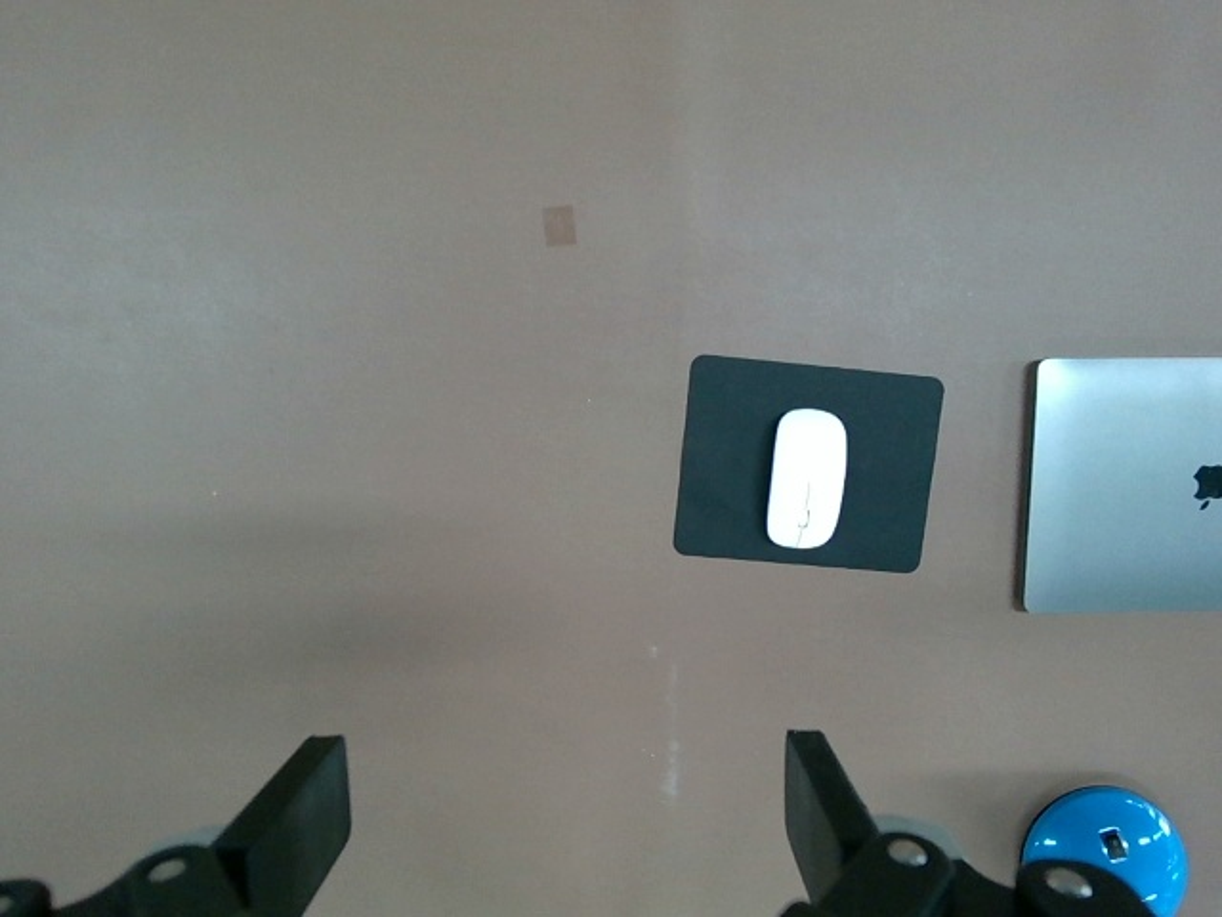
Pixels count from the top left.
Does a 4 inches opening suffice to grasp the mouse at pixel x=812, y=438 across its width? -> yes
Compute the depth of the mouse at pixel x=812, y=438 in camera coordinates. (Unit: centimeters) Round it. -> That's 59 centimeters.
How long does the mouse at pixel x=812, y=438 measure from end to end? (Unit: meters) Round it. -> It comes to about 0.11 meters.
